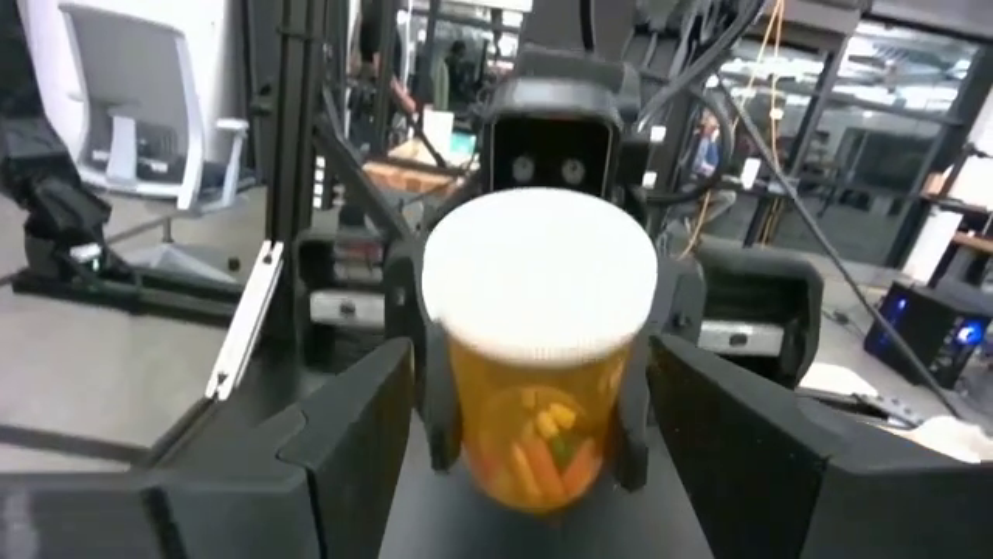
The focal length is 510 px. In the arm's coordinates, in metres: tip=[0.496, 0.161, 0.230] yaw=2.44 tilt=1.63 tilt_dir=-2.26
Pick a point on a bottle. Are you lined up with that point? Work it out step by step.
Bottle: pixel (540, 365)
Where the gripper would land if lowered vertically: (541, 363)
Offset right in the picture ~ -0.004 m
Offset up in the picture ~ -0.026 m
Picture right, in the arm's axes = (cos(yaw), sin(yaw)) = (cos(2.44), sin(2.44)) = (-0.764, 0.645)
Picture up, in the arm's axes = (-sin(yaw), cos(yaw)) = (-0.645, -0.764)
Move = offset right * picture right + offset up * picture up = -0.004 * (-0.764, 0.645) + (-0.026) * (-0.645, -0.764) = (0.020, 0.017) m
New position = tip + move = (0.496, 0.161) + (0.020, 0.017) = (0.516, 0.178) m
Distance to move = sqrt(0.020**2 + 0.017**2) = 0.026 m
Lined up (within 0.02 m)? 0.026 >= 0.02, so no
